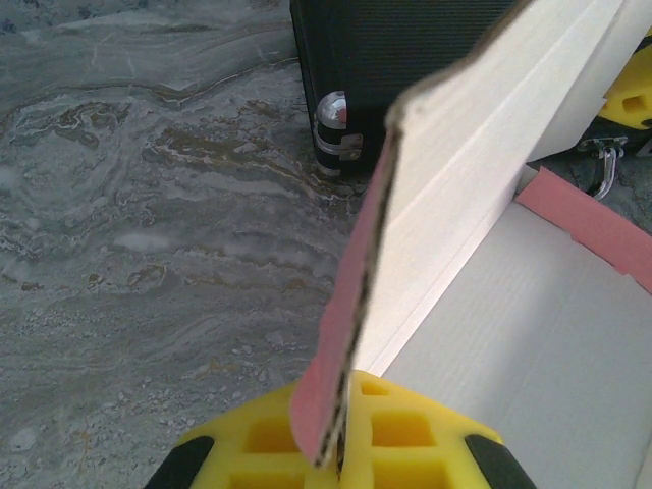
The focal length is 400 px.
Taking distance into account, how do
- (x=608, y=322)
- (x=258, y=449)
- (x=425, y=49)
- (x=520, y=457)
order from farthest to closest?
(x=425, y=49), (x=608, y=322), (x=520, y=457), (x=258, y=449)

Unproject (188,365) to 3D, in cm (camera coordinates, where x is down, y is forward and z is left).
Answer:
(6.3, 20.9, 7.5)

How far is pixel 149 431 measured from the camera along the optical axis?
0.192 m

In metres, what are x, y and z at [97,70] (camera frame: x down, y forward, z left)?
(-0.142, 0.322, 0.191)

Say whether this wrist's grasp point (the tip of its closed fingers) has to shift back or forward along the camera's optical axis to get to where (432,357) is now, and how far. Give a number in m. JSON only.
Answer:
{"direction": "forward", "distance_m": 0.120}

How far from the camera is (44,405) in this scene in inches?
7.67

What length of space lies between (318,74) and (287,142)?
64mm

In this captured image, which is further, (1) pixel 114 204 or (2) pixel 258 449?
(1) pixel 114 204

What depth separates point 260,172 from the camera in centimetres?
27.8

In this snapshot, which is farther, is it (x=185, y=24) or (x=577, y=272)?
(x=185, y=24)

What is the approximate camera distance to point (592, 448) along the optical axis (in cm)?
19.8

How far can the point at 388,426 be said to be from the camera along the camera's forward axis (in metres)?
0.071

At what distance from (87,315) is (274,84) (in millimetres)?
220

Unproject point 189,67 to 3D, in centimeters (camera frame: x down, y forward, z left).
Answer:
(-14.8, 33.1, 11.7)

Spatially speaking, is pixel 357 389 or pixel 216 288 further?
pixel 216 288

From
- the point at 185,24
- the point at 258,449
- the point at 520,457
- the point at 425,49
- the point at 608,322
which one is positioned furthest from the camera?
the point at 185,24

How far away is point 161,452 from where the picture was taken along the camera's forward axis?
18.8 cm

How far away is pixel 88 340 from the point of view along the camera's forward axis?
0.697 ft

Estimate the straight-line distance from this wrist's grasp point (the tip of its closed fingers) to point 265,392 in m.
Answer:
0.124

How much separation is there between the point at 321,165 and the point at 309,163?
0.025 metres

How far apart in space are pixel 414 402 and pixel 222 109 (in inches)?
11.30

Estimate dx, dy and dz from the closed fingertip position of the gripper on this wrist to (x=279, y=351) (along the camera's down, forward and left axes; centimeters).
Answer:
(2.3, 12.3, 2.9)

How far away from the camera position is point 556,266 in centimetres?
24.6

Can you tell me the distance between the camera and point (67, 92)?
12.12 inches

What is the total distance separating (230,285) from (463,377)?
5.44 inches

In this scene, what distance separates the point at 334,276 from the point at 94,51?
0.289 m

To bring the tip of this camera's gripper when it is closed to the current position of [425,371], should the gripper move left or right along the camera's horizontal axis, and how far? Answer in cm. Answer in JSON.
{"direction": "right", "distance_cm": 4.8}
